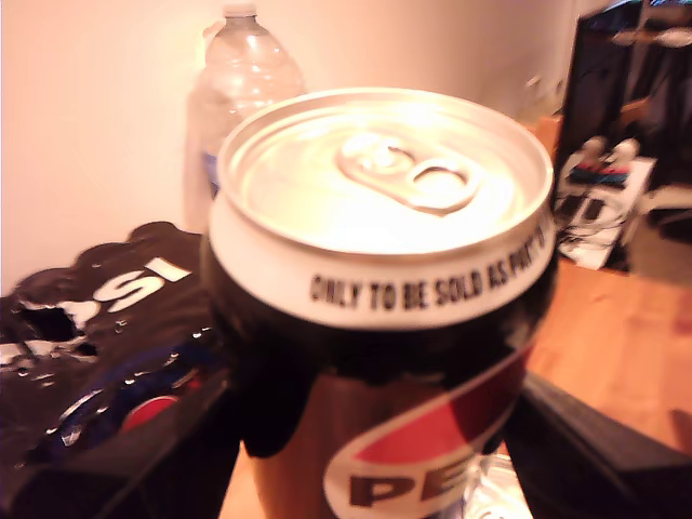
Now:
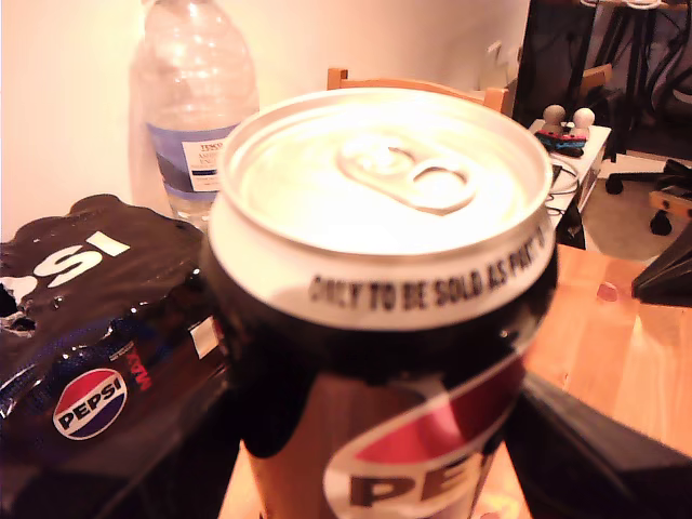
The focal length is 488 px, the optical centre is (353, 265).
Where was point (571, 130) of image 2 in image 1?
[611, 164]
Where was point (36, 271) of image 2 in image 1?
[96, 296]
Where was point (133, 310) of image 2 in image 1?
[195, 336]
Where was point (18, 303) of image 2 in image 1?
[79, 327]
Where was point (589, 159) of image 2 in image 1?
[631, 193]
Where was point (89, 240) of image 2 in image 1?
[148, 266]
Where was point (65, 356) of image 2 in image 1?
[128, 382]
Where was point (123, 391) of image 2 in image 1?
hidden
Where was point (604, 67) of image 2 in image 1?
[641, 103]
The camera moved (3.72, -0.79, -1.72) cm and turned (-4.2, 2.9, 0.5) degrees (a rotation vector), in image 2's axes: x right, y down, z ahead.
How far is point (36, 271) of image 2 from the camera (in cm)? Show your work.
Match in image 1: (96, 296)
Lens distortion: small
Corrected for the turn = (96, 296) rotated by (4.2, -2.9, -0.5) degrees = (64, 263)
Disparity in x = 64 - 36 = 28 px
Pixels from centre = 64 - 353 = -289 px
Depth = (focal length × move right - pixels from centre × move ahead) / disparity = (488 × 3.72 - (-289) × (-1.72)) / 28 = (1815.36 - 497.08) / 28 = 1318.28 / 28 = 47.1 cm
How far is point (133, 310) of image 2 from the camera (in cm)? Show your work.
Match in image 1: (195, 336)
Lens distortion: small
Corrected for the turn = (195, 336) rotated by (4.2, -2.9, -0.5) degrees = (169, 302)
Disparity in x = 169 - 133 = 36 px
Pixels from centre = 169 - 353 = -184 px
Depth = (focal length × move right - pixels from centre × move ahead) / disparity = (488 × 3.72 - (-184) × (-1.72)) / 36 = (1815.36 - 316.48) / 36 = 1498.88 / 36 = 41.6 cm
